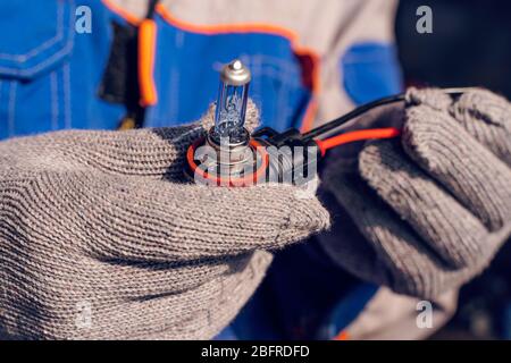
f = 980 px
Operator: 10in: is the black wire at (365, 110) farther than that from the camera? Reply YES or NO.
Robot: YES
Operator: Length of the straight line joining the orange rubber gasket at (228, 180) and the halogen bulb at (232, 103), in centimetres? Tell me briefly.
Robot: From the orange rubber gasket at (228, 180) to the halogen bulb at (232, 103) it is 2.9cm.
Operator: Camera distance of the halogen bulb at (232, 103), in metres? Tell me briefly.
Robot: The camera is separated from the halogen bulb at (232, 103) by 0.351m.
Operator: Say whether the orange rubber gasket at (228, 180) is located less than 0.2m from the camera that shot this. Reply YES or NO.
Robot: NO
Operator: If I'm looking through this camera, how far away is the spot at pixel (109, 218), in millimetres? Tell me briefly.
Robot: The camera sees the spot at pixel (109, 218) at a depth of 329mm.
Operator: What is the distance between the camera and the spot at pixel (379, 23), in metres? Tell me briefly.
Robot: The camera is separated from the spot at pixel (379, 23) by 0.525m.
